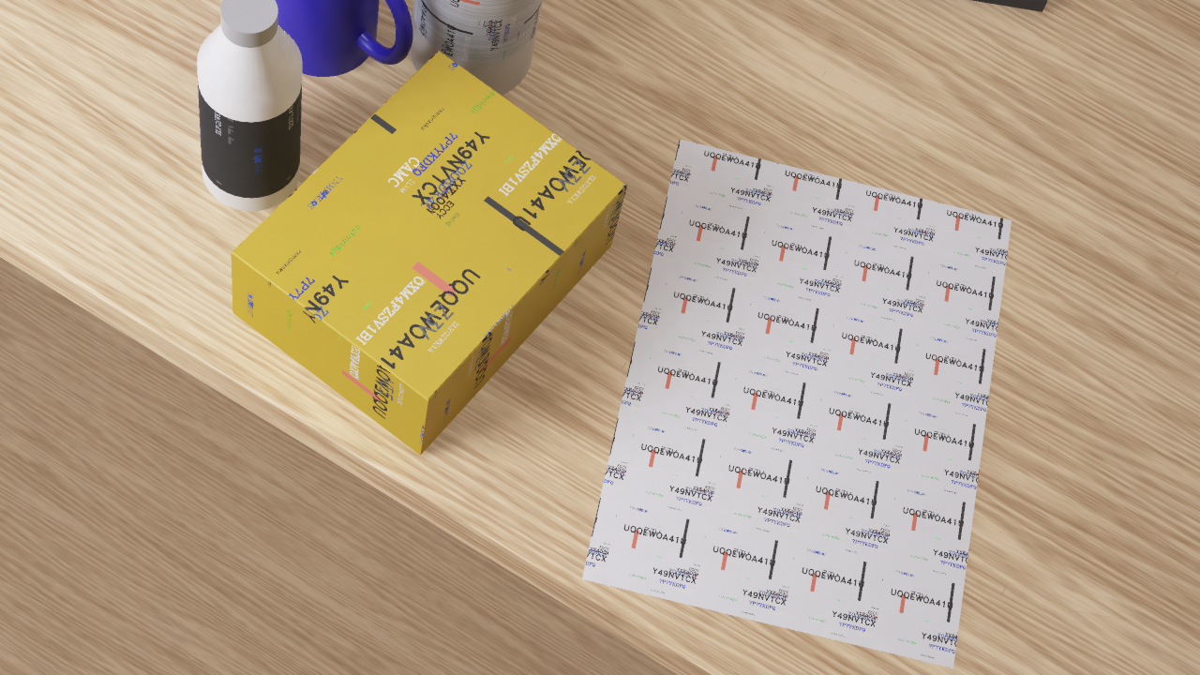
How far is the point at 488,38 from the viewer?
4.261ft

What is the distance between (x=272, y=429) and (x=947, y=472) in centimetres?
104.7

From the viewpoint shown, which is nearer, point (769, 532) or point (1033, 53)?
point (769, 532)

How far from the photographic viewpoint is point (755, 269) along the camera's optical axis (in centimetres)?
132.5

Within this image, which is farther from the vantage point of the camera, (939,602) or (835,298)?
(835,298)

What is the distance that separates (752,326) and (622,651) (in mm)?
879

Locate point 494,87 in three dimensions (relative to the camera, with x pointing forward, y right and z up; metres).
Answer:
(1.347, -0.064, 0.151)

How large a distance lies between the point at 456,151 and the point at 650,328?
155mm

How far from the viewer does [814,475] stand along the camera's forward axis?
1267 mm

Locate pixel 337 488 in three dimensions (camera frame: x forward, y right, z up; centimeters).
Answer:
(216.6, -25.5, -14.7)

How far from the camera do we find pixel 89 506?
212.4 centimetres

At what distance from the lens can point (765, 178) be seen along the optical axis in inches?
53.39

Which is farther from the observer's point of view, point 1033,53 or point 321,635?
point 321,635

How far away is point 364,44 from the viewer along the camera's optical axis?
1328mm

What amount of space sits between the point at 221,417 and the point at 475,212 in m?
1.007

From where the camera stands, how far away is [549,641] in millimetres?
2122

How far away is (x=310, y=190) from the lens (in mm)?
1228
